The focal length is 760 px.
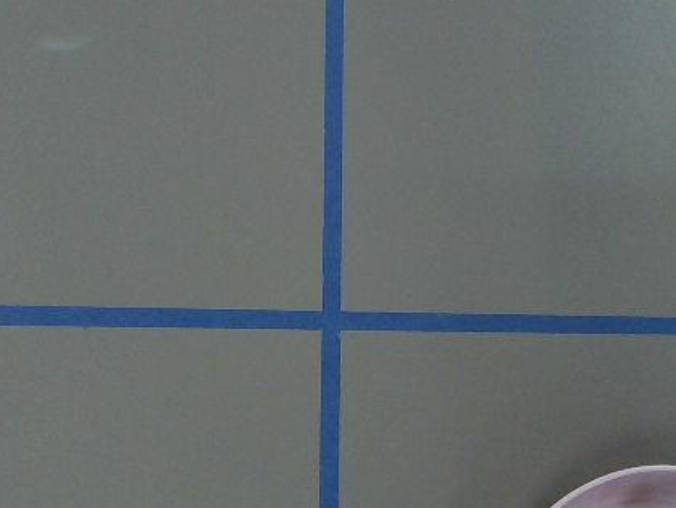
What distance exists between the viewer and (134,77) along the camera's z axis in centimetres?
41.2

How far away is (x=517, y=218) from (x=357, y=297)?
0.330ft

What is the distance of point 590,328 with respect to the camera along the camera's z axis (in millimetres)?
412

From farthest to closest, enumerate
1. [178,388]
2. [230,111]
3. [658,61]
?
[658,61] > [230,111] > [178,388]

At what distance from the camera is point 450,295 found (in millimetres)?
408

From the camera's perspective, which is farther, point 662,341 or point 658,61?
point 658,61

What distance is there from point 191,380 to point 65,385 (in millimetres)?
60

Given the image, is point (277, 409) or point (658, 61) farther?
point (658, 61)

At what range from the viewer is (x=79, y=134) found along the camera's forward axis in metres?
0.404

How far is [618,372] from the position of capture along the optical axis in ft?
1.341

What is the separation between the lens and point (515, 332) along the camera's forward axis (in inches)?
16.04

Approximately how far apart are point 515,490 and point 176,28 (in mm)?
307

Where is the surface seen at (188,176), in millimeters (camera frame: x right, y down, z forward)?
(-78, -41, 405)

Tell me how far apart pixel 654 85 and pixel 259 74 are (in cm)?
23.0

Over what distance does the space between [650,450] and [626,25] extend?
24.8cm

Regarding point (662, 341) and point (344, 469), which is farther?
point (662, 341)

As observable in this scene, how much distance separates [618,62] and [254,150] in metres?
0.219

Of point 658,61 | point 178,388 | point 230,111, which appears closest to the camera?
point 178,388

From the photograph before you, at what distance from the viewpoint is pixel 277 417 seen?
388 millimetres

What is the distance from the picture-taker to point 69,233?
39.5 centimetres

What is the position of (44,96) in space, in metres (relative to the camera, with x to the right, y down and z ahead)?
(-0.152, -0.081, 0.406)

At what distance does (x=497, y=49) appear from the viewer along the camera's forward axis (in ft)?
1.425

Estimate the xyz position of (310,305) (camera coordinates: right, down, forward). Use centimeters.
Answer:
(-1.5, 2.7, 40.0)
